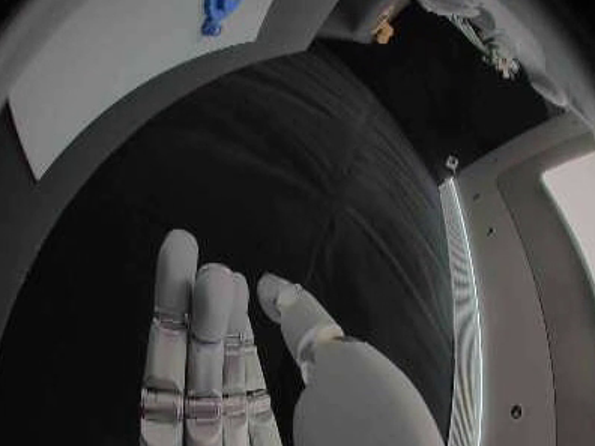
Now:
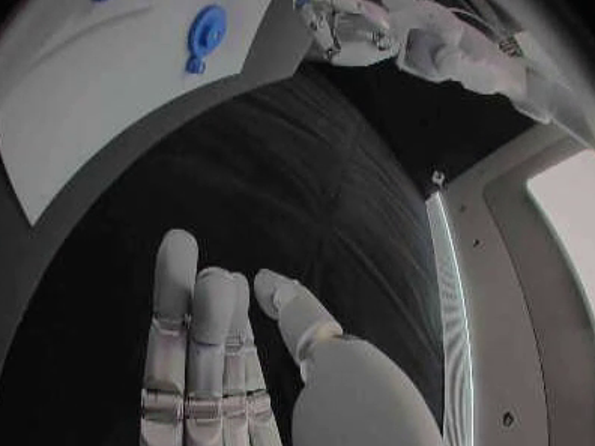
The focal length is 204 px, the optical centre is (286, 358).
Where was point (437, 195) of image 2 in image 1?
[451, 181]
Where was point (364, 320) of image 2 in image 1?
[375, 300]
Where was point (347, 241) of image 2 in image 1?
[359, 220]
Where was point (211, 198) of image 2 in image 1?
[220, 172]
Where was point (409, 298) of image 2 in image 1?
[421, 282]
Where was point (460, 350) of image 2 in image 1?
[471, 339]
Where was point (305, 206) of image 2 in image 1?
[317, 183]
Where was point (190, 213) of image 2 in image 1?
[198, 187]
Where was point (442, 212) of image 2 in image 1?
[456, 198]
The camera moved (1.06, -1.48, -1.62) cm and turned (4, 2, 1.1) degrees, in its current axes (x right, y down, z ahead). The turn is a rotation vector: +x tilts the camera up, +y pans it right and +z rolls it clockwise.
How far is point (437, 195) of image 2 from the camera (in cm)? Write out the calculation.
Match in image 1: (451, 181)
Lens distortion: too large to triangulate
Estimated depth ≈ 201.6 cm
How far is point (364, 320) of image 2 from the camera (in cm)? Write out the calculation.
Match in image 1: (375, 300)
Lens distortion: too large to triangulate
Estimated depth ≈ 98.6 cm
